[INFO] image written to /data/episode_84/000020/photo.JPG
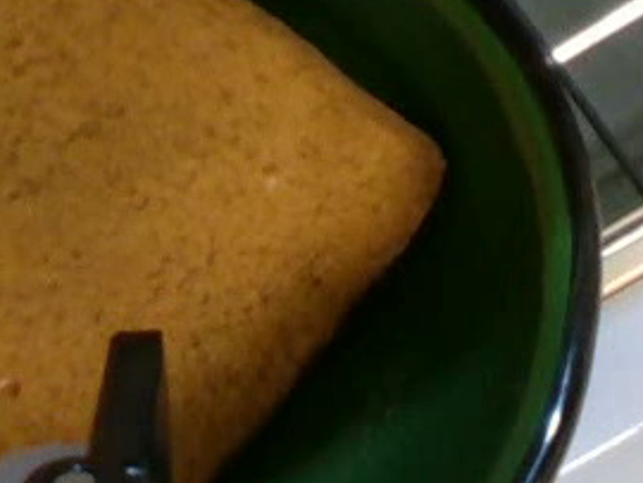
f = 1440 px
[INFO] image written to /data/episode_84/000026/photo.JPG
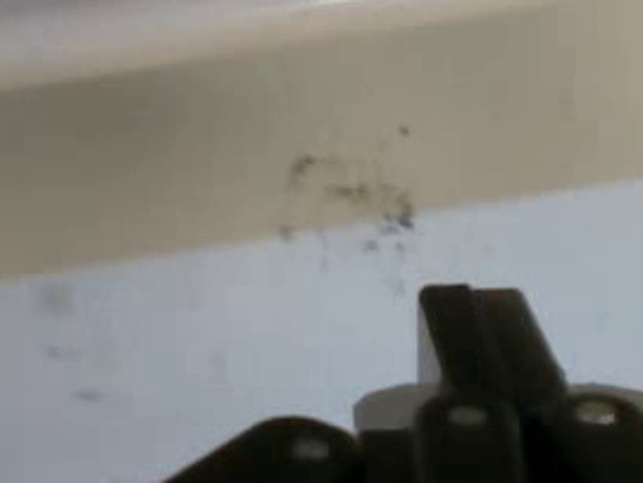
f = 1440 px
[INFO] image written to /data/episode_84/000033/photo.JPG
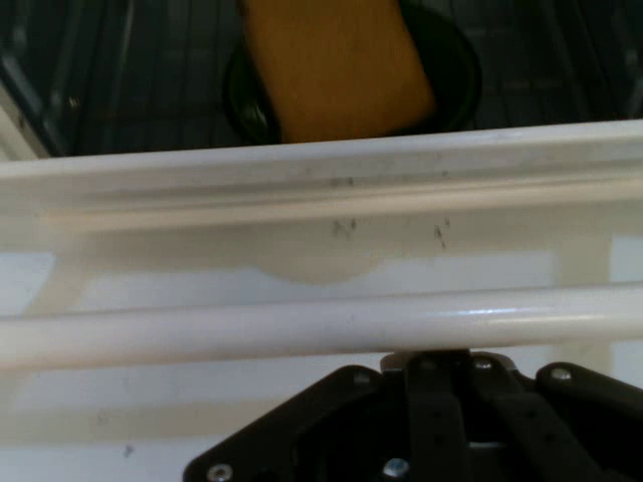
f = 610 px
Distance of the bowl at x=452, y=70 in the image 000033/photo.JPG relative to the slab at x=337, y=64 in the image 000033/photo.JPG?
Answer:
7.2 centimetres
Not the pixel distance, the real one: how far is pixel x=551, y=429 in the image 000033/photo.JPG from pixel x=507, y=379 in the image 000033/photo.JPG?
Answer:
2.5 centimetres
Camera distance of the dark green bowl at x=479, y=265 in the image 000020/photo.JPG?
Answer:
25.8 centimetres
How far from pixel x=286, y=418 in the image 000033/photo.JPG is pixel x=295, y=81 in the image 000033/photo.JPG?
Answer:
29.7 centimetres
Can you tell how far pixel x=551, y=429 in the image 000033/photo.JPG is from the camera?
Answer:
10.4 centimetres
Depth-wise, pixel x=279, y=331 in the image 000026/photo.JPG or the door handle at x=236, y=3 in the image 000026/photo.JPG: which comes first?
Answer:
the door handle at x=236, y=3 in the image 000026/photo.JPG
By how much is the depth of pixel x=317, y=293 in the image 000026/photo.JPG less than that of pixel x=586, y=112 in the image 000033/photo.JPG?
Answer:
8.3 centimetres
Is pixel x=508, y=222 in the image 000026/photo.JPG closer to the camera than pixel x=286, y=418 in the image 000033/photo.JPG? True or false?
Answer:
false
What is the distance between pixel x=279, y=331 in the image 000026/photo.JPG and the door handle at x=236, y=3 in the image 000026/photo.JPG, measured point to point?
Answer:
11.4 centimetres
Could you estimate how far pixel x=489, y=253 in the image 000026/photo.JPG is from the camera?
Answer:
37.2 centimetres
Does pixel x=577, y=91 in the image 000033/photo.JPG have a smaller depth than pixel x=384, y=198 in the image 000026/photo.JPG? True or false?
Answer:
false
